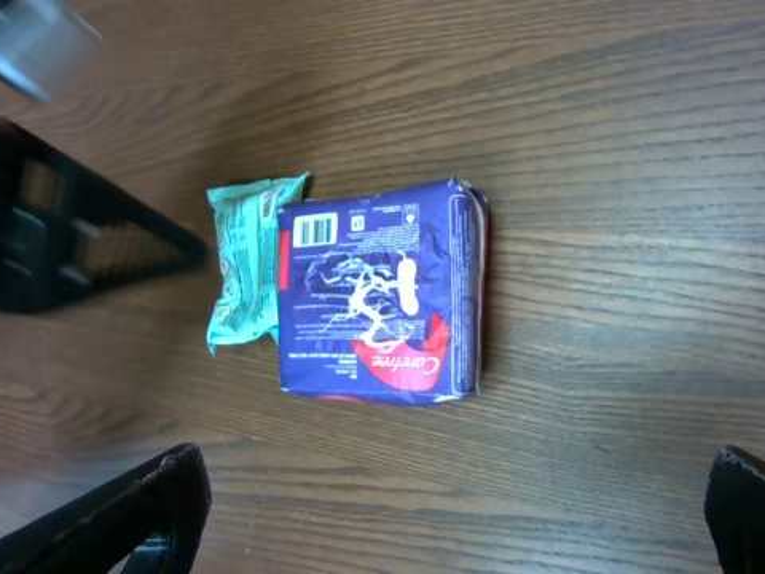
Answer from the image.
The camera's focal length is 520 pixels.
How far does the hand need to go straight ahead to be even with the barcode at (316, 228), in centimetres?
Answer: 22.5 centimetres
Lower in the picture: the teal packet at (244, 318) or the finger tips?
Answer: the finger tips
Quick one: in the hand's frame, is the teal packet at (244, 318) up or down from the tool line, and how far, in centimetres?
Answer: down: 10.4 centimetres
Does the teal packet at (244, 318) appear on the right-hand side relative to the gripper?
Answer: nope
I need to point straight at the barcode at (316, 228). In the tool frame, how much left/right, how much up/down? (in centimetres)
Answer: left: 8.5 centimetres, down: 2.8 centimetres
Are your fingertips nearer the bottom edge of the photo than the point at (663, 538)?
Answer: nope
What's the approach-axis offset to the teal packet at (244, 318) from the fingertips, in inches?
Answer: 10.0 inches
